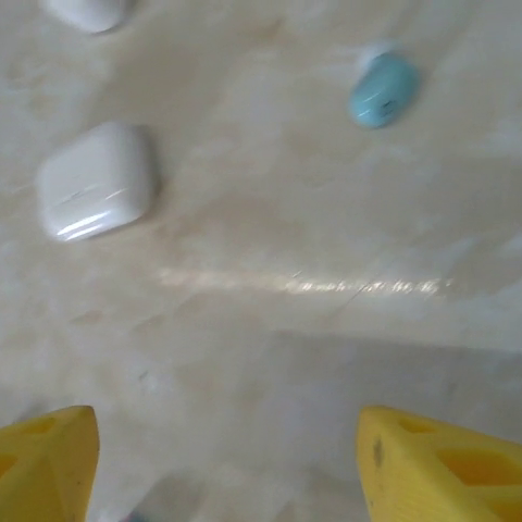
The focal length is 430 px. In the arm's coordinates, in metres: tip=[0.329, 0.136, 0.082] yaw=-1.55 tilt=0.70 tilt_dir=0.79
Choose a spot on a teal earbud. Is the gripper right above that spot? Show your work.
Teal earbud: at (387, 89)
Going straight down, the gripper lands at: (324, 368)
Offset right in the picture ≈ 0.027 m
Offset up in the picture ≈ 0.089 m
Picture right, in the arm's axes = (cos(yaw), sin(yaw)) = (cos(-1.55), sin(-1.55)) = (0.021, -1.000)
Picture up, in the arm's axes = (-sin(yaw), cos(yaw)) = (1.000, 0.021)
Move = offset right * picture right + offset up * picture up = 0.027 * (0.021, -1.000) + 0.089 * (1.000, 0.021) = (0.090, -0.025) m
Goal = tip + move = (0.329, 0.136) + (0.090, -0.025) = (0.419, 0.111) m
Length of the move = sqrt(0.090^2 + (-0.025)^2) = 0.093 m
Lined up (within 0.02 m)? 0.093 >= 0.02, so no
